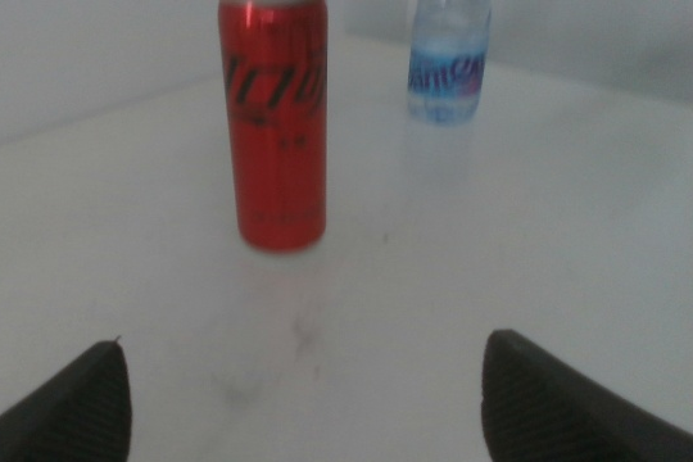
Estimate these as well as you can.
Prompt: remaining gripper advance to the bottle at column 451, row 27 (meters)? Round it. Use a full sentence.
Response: For the fingertips to be even with the bottle at column 451, row 27, the arm must advance 0.38 m.

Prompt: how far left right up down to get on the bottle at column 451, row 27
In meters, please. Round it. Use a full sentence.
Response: Aiming the tool tip at the bottle at column 451, row 27 without moving forward requires 0.13 m to the right and 0.06 m up.

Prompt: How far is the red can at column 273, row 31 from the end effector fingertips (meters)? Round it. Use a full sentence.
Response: From the end effector fingertips to the red can it is 0.19 m.

